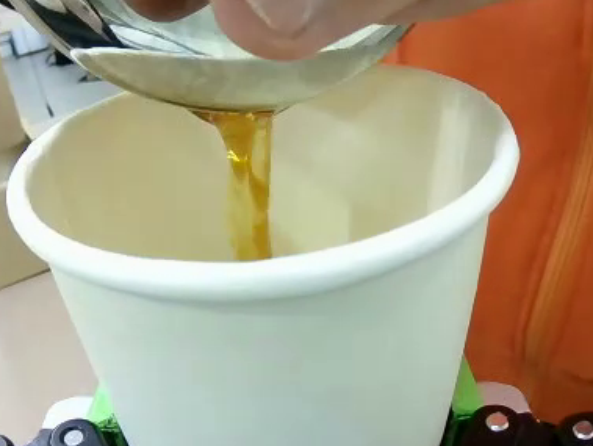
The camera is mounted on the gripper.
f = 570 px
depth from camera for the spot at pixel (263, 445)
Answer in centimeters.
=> Roughly 8 centimeters.
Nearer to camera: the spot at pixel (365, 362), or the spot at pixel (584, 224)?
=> That's the spot at pixel (365, 362).
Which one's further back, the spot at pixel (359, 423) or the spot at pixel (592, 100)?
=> I think the spot at pixel (592, 100).
